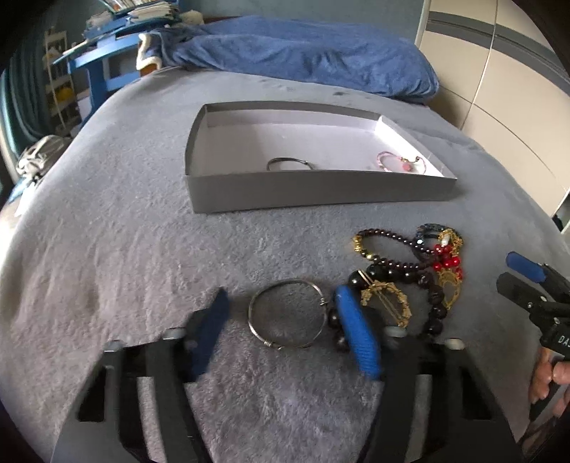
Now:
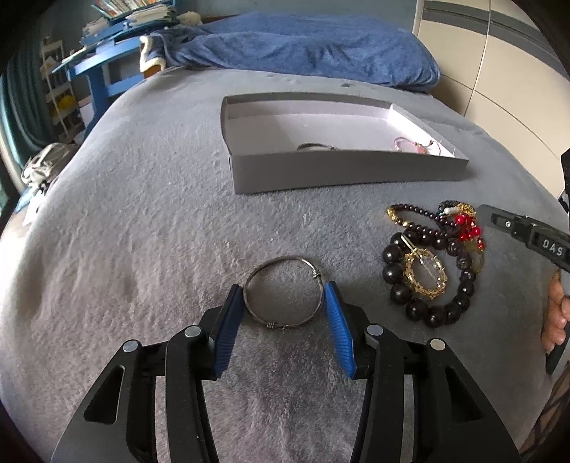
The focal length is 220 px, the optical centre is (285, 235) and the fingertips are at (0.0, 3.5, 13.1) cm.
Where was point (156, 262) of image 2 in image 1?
[115, 278]
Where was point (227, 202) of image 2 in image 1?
[185, 221]
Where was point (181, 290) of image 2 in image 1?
[133, 308]
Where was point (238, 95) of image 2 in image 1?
[218, 103]
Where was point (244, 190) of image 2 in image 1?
[202, 209]
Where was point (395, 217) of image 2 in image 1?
[360, 248]
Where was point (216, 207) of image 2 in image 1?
[175, 226]
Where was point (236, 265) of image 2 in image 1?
[184, 288]
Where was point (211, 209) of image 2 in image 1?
[170, 228]
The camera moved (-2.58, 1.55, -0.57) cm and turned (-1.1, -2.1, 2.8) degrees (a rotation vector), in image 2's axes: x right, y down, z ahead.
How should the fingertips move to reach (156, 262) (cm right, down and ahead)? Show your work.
Match in image 1: (115, 278)
Lens distortion: too large to triangulate
Depth by eye: about 12.6 cm
Right of the camera: about -8.5 cm
Down from the camera: about 1.8 cm
Offset = (right, down, depth) - fingertips = (-8.5, 1.8, 12.6) - (0.0, 3.5, 13.1) = (-8.5, -1.7, -0.5) cm
Is that point where the fingertips would close? no
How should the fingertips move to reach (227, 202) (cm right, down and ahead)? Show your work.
Match in image 1: (185, 221)
Lens distortion: too large to triangulate
Depth by eye: about 16.4 cm
Right of the camera: about -4.5 cm
Down from the camera: about -2.6 cm
Offset = (right, down, depth) - fingertips = (-4.5, -2.6, 16.4) - (0.0, 3.5, 13.1) = (-4.5, -6.1, 3.3) cm
Is that point where the fingertips would close? no
